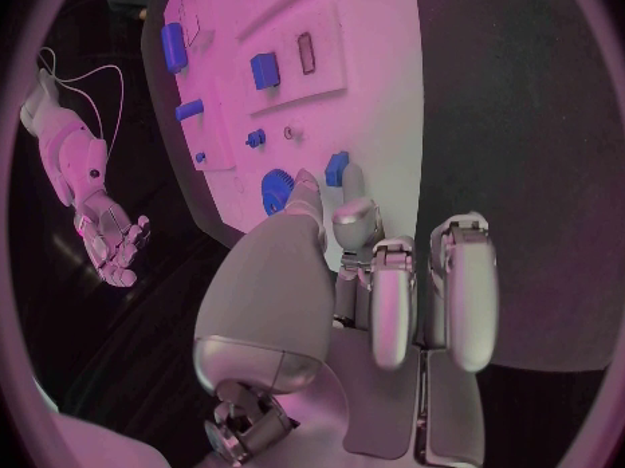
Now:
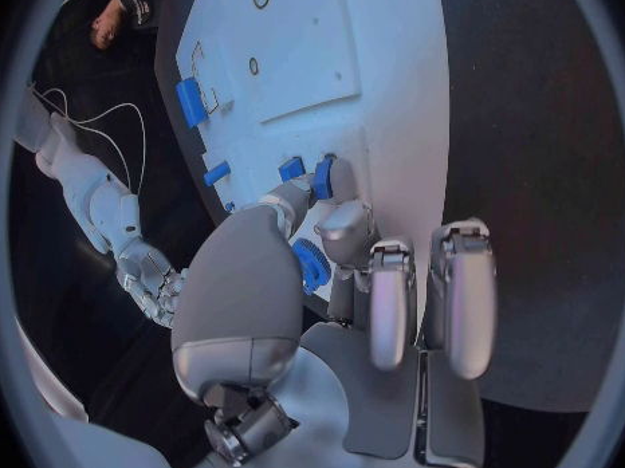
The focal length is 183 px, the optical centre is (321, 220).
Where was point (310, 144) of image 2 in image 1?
[284, 31]
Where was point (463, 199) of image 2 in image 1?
[444, 52]
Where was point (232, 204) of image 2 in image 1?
[203, 155]
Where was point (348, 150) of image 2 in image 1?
[321, 24]
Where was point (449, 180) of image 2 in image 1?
[426, 33]
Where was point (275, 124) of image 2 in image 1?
[252, 35]
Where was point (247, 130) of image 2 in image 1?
[224, 56]
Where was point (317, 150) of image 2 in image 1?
[291, 37]
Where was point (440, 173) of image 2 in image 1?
[416, 27]
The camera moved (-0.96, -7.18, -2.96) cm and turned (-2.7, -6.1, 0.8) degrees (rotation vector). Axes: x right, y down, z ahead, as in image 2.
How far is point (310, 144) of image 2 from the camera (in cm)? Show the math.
Match in image 1: (284, 31)
Lens distortion: too large to triangulate
Depth by eye ≈ 13.6 cm
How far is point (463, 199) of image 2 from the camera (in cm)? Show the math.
Match in image 1: (444, 52)
Lens distortion: too large to triangulate
Depth by eye ≈ 9.2 cm
